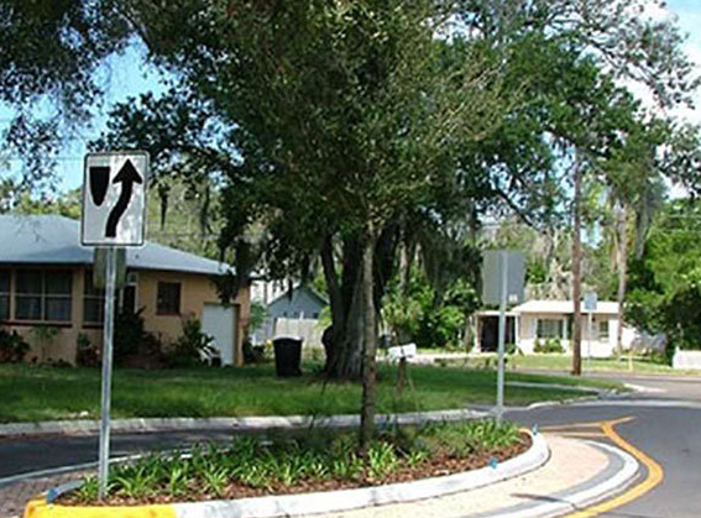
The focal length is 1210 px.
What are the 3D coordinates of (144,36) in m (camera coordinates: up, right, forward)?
(3.25, -3.01, 17.62)

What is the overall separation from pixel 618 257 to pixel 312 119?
47.4 m

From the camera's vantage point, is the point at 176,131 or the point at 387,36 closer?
the point at 387,36

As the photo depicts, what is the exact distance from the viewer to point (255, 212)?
29.6 m

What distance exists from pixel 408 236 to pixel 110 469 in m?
19.6

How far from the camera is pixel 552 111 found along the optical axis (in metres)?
28.3

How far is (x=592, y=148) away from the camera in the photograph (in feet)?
98.5

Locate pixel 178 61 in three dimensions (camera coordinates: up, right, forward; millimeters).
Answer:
(3180, -2762, 19415)

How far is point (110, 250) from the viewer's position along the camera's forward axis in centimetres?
1087

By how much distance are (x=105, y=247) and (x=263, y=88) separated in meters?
2.54

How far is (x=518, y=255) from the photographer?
17.4 meters

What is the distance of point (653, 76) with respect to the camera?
30.4 m

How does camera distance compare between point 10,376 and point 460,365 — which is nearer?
point 10,376

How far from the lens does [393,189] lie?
12497 millimetres

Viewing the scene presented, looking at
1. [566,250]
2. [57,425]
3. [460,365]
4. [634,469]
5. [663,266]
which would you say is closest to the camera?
[634,469]

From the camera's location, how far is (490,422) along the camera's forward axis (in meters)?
16.7

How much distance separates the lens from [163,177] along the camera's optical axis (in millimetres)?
31276

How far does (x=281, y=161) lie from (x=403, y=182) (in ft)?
4.38

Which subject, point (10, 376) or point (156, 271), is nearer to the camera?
point (10, 376)

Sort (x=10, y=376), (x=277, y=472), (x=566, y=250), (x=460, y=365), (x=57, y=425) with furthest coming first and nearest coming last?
1. (x=566, y=250)
2. (x=460, y=365)
3. (x=10, y=376)
4. (x=57, y=425)
5. (x=277, y=472)

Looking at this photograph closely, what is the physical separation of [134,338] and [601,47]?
15833 millimetres

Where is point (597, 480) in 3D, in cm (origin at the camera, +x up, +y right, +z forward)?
(-251, 280, 1371)

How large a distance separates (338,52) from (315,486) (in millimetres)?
4243
